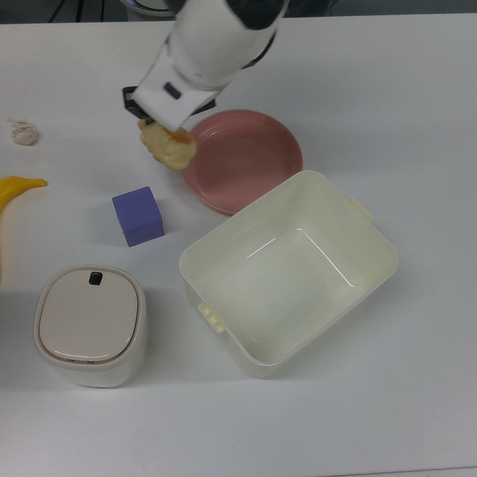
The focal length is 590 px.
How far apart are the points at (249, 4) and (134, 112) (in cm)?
29.3
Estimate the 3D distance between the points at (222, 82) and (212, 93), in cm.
2.2
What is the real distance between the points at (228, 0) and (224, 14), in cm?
1.2
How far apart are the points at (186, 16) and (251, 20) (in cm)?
8.3
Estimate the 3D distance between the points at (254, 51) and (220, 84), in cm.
8.3
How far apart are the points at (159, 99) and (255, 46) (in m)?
0.136
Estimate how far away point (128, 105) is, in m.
0.762
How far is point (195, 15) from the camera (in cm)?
57.0
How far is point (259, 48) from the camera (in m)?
0.574
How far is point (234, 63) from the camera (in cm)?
59.1
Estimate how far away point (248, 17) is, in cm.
53.7
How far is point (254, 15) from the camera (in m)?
0.538
